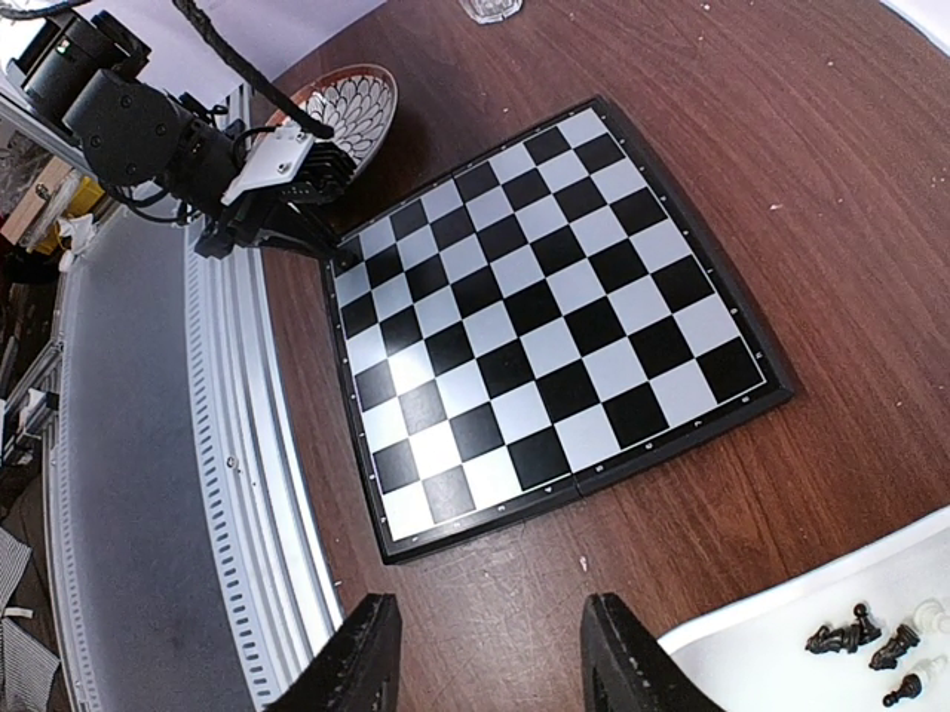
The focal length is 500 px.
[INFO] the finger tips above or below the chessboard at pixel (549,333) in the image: below
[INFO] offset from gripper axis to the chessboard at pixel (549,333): 4.1cm to the right, 3.1cm down
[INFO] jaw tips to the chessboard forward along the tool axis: 23.8cm
